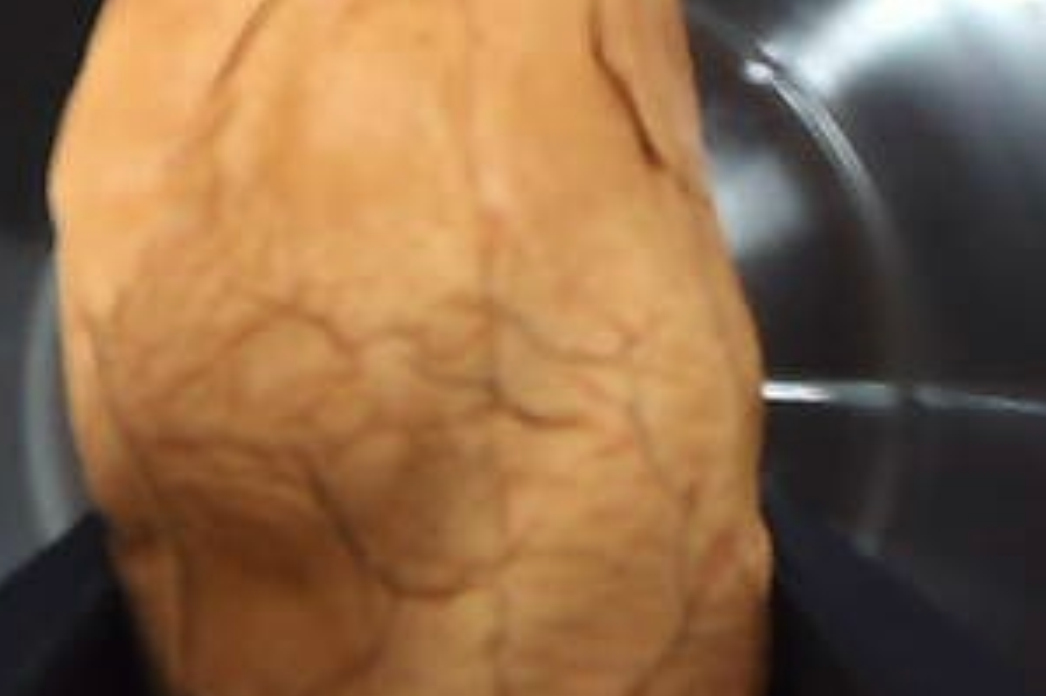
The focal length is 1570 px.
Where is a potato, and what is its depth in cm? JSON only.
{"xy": [411, 375], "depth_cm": 9.6}
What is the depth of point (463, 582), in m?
0.096
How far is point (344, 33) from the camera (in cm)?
10.2
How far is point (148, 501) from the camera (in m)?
0.101
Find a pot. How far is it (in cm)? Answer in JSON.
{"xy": [1040, 197], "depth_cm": 16.7}
